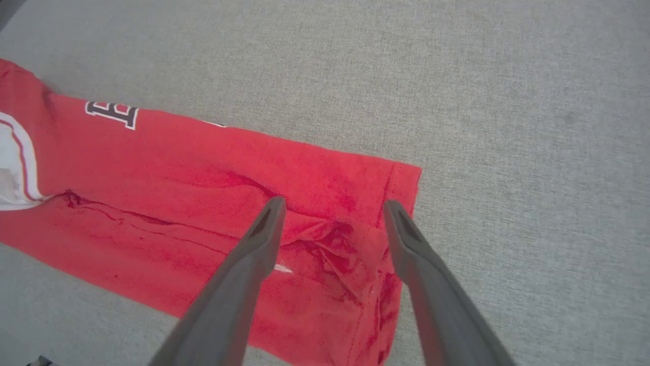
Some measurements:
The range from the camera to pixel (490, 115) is 17.2 cm.
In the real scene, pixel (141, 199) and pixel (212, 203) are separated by 5.9 cm, point to point.
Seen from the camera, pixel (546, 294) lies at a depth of 13.9 cm.
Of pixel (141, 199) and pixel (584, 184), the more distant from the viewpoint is pixel (141, 199).
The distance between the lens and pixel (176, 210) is 18.2 cm.
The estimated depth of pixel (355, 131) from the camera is 18.3 cm.
